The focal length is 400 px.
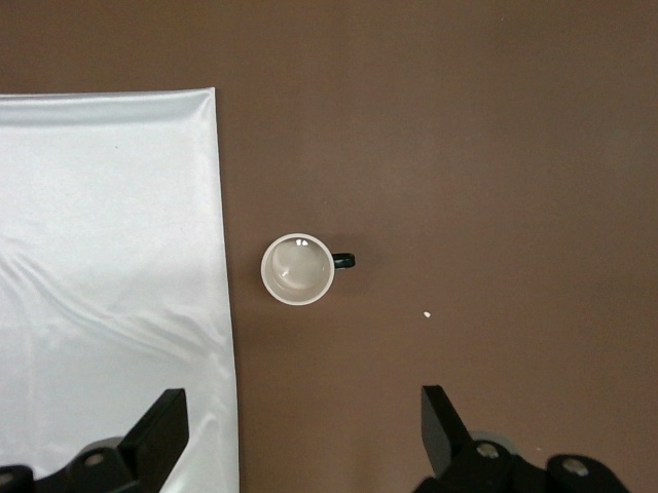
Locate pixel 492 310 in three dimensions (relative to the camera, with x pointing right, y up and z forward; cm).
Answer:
(25.4, -9.9, 62.4)

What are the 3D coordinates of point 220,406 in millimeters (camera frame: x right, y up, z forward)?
(-173, -246, 616)

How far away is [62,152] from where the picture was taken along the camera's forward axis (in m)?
0.576

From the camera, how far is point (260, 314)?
2.003 ft

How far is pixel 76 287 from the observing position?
23.35 inches

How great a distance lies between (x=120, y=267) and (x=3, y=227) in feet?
0.583

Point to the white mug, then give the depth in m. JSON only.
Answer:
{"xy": [296, 270], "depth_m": 0.604}

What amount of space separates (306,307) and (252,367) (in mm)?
126

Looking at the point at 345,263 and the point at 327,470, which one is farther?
the point at 327,470

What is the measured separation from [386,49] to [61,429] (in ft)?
2.500

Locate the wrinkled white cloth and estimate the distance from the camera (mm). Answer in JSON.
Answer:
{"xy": [103, 257], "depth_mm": 592}

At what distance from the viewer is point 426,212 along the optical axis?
60.7 centimetres

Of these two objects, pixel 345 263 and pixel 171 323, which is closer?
pixel 345 263

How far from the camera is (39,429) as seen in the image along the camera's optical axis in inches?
23.95

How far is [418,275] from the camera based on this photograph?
0.615 m

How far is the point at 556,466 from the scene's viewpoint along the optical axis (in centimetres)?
9.7

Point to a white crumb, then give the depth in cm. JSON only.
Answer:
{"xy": [427, 313], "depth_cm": 62.0}

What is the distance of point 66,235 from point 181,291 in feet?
0.615

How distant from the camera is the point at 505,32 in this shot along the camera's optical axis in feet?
1.933

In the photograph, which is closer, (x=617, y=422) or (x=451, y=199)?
(x=451, y=199)
